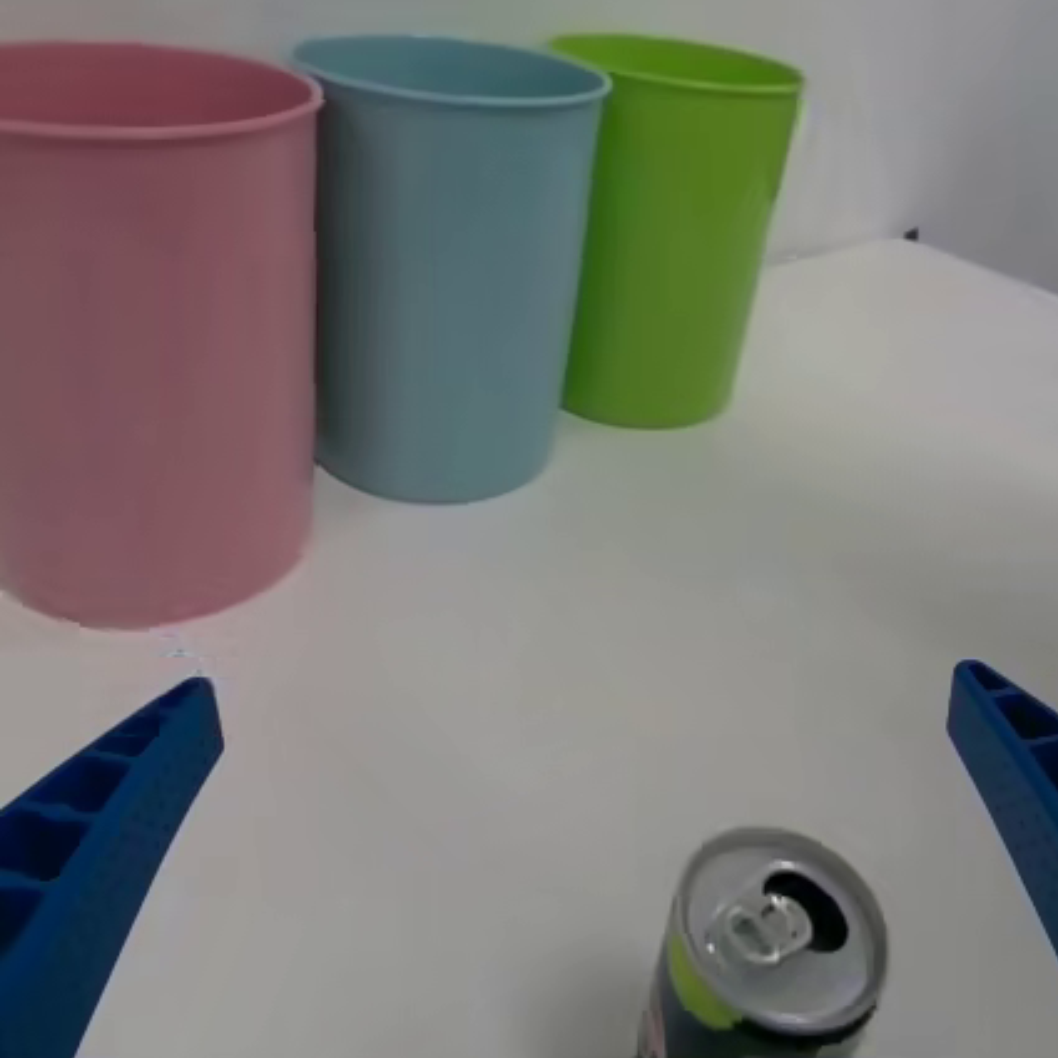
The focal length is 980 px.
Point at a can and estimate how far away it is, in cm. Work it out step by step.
Location: (755, 1051)
Endpoints: (645, 1000), (852, 1055)
Size in pixels = sqrt((852 - 645)^2 + (1055 - 1000)^2) = 214 px
True size ≈ 5.3 cm
Distance from the camera = focal length * true size / size in pixels = 980 * 5.3 / 214 = 24.3 cm
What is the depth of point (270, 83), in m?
0.449
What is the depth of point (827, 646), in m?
0.477
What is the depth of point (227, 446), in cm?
41.7
